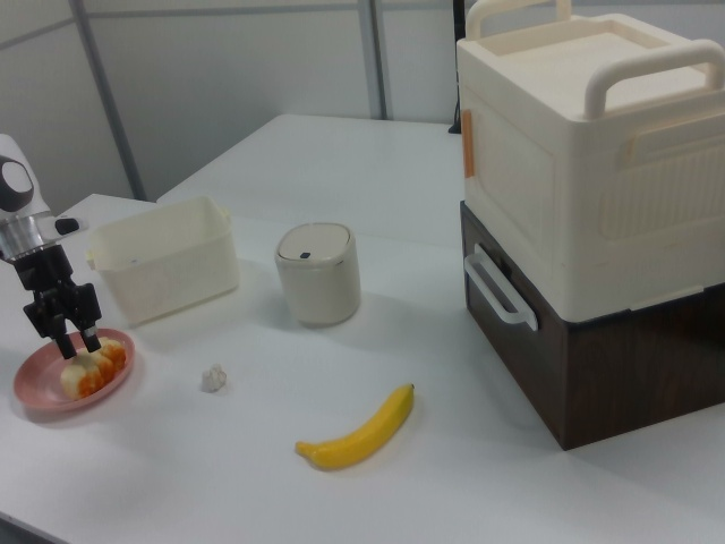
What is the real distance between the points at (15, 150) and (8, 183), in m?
0.11
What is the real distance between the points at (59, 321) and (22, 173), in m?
0.24
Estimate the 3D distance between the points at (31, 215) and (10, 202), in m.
0.07
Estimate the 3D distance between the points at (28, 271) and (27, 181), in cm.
13.7
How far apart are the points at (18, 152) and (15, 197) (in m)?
0.12
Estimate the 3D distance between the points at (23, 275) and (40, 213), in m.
0.10
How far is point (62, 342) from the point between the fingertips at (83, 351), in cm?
3.7
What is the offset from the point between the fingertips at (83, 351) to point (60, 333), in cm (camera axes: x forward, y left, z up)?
0.5, 3.8, 2.8
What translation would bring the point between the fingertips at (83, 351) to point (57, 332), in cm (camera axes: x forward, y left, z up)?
0.1, 4.2, 3.1
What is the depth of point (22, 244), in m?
1.02
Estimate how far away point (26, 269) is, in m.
1.04
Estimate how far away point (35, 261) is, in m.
1.04
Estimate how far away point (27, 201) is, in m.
1.03
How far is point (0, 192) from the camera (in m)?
0.94
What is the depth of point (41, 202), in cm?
105.4
